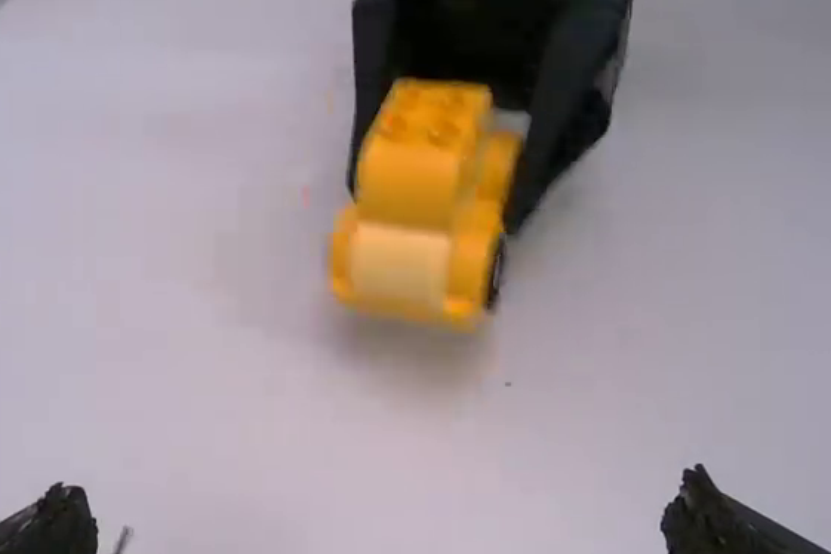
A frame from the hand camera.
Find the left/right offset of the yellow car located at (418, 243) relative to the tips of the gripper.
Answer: Right: 15 mm
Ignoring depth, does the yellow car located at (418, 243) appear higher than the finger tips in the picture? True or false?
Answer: True
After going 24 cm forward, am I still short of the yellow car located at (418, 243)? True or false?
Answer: False
